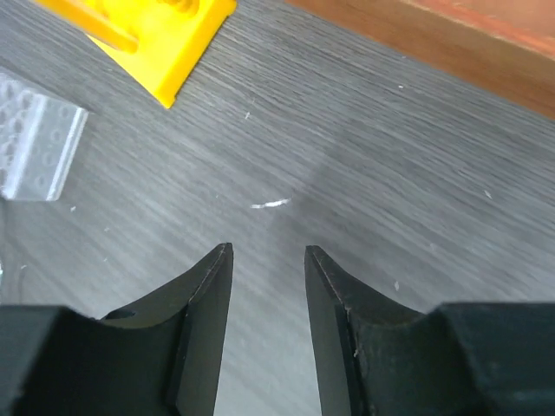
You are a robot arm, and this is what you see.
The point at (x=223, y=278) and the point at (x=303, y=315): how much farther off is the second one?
7.6 cm.

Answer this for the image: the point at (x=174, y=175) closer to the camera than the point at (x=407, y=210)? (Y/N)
N.

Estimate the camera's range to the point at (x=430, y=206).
17.4 cm.

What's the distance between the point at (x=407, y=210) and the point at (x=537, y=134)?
6.7 cm.

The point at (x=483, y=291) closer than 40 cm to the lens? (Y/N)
Y.

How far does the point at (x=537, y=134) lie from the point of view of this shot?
15.8 cm.

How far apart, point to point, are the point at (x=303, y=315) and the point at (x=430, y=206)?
9.2 cm.

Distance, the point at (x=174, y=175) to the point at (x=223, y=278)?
12.5 cm.

